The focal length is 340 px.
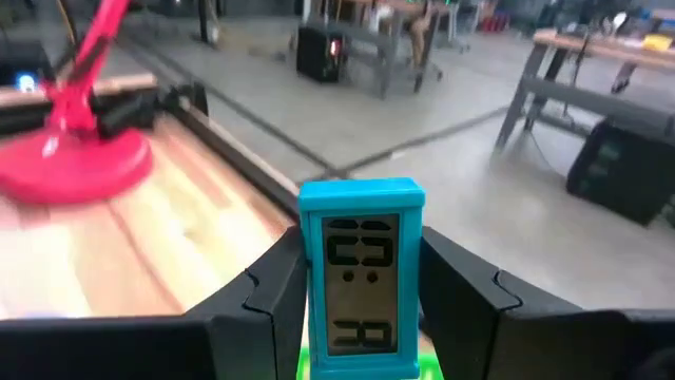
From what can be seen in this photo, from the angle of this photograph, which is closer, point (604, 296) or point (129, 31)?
point (604, 296)

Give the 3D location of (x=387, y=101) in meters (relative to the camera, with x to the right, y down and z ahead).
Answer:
(0.475, -0.778, 3.134)

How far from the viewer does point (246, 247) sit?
0.324 meters

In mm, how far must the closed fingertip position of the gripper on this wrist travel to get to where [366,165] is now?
2052

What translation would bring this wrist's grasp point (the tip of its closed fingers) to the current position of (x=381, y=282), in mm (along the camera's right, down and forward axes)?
(2, 8, -13)

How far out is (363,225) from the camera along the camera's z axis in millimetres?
93

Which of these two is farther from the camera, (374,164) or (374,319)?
(374,164)

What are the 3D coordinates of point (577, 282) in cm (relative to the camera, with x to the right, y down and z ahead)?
(108.2, 42.6, 151.8)

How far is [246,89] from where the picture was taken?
3.017 m

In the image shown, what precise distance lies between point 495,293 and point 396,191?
0.034 meters

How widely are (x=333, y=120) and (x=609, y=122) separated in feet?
5.775

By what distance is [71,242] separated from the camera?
0.304 m

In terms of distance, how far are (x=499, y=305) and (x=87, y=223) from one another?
37.8 centimetres

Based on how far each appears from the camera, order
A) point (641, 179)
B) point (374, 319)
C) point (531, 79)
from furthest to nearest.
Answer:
point (531, 79) → point (641, 179) → point (374, 319)

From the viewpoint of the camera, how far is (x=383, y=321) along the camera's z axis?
0.099 m

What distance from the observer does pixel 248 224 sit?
35.2 cm

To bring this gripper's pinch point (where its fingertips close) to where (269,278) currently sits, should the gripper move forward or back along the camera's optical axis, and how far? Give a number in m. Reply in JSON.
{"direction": "back", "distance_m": 0.038}

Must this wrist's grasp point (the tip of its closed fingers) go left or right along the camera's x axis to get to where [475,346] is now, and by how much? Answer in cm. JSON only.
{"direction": "right", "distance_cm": 1.7}

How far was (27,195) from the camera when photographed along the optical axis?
1.091 feet

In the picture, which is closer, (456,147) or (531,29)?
(456,147)

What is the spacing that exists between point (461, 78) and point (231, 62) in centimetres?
261.5

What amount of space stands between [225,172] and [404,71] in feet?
10.718

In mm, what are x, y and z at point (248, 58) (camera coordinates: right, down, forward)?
(-972, -1431, 3811)

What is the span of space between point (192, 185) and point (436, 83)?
3.781 metres

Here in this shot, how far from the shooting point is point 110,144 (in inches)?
15.64

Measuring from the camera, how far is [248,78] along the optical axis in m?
3.270

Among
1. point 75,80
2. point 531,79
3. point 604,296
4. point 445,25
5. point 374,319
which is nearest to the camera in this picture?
point 374,319
